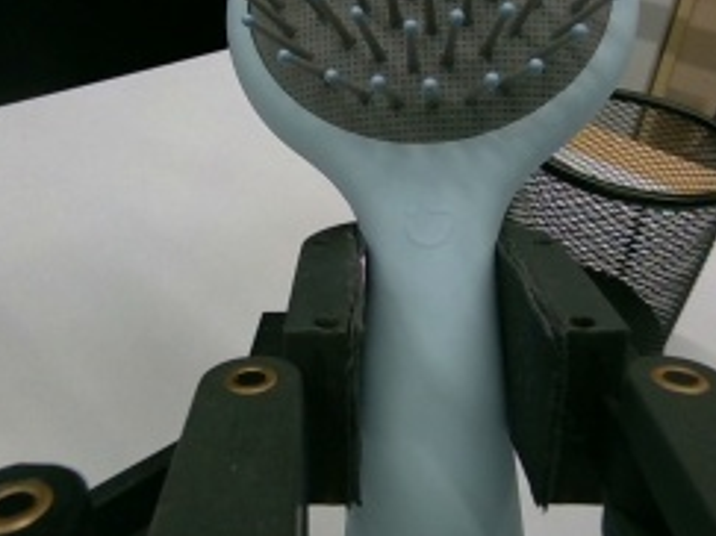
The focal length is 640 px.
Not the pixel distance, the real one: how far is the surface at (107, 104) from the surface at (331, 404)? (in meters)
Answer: 0.447
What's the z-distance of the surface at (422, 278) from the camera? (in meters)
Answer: 0.080
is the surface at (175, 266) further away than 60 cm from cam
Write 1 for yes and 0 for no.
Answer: 0
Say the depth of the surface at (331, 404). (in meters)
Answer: 0.070
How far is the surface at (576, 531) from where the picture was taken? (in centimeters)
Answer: 21.5
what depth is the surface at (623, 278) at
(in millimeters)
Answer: 226
